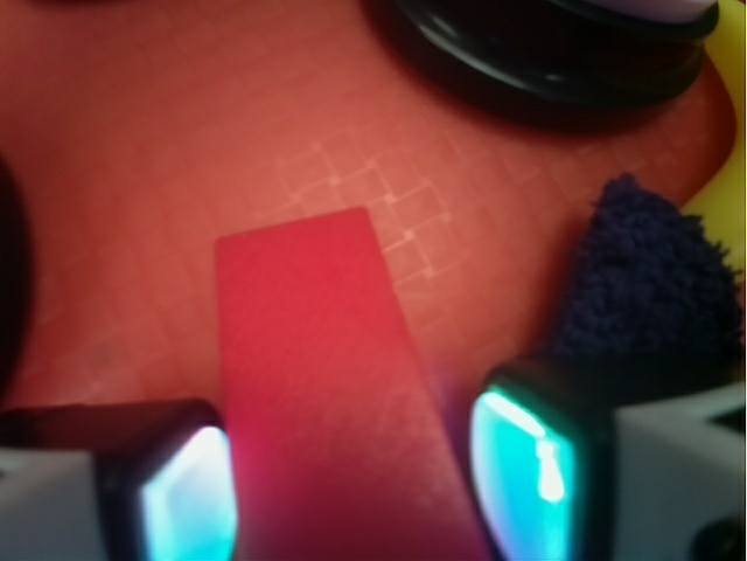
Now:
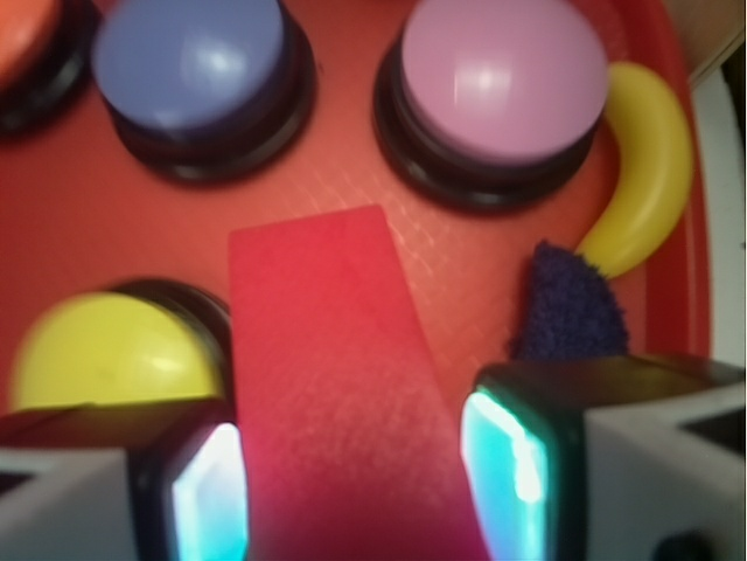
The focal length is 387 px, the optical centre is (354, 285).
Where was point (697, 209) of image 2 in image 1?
out of view
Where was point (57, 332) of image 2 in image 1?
out of view
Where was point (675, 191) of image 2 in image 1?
out of view
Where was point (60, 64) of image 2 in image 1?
out of view
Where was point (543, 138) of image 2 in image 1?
out of view
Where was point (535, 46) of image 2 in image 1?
out of view
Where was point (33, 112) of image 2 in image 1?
out of view
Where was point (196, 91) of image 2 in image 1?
out of view
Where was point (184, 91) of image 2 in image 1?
out of view
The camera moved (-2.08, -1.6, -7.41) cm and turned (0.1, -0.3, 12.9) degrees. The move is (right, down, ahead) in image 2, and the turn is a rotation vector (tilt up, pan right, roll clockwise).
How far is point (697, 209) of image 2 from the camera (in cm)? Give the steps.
In image 1: out of view, so can't triangulate
Depth by eye: about 13.1 cm
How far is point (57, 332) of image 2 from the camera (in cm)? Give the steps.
In image 1: out of view, so can't triangulate
Depth by eye: about 11.4 cm
